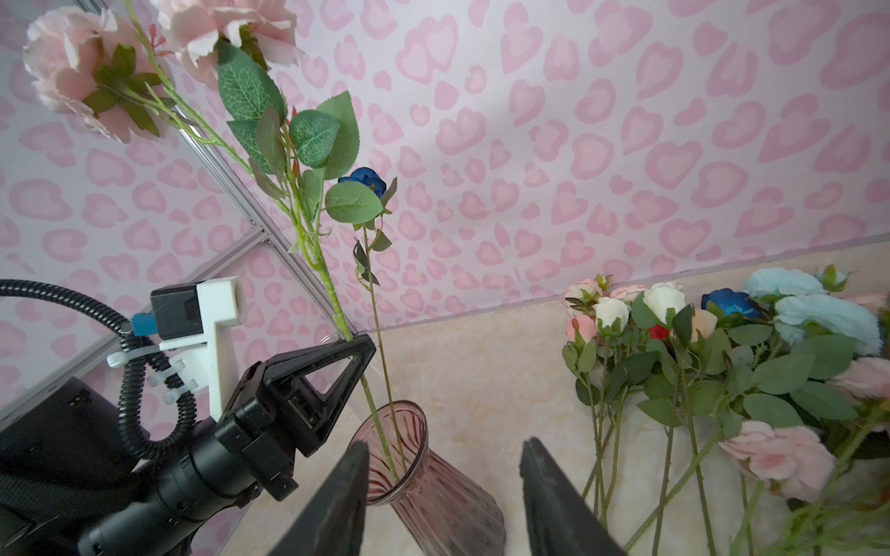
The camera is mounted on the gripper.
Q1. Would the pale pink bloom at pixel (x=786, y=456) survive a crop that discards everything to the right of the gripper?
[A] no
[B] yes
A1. [A]

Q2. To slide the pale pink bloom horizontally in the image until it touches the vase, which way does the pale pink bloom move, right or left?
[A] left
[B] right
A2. [A]

